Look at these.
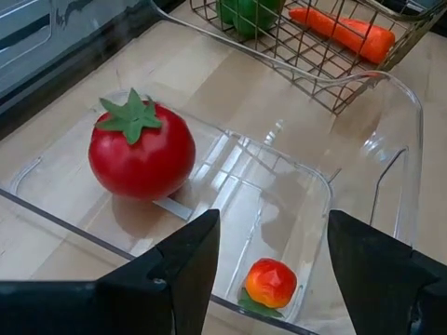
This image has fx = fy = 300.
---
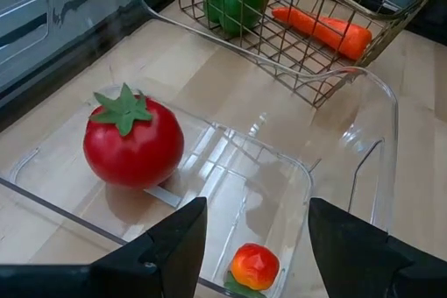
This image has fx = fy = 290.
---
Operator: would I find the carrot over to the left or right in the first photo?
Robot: right
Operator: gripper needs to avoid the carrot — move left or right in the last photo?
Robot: left
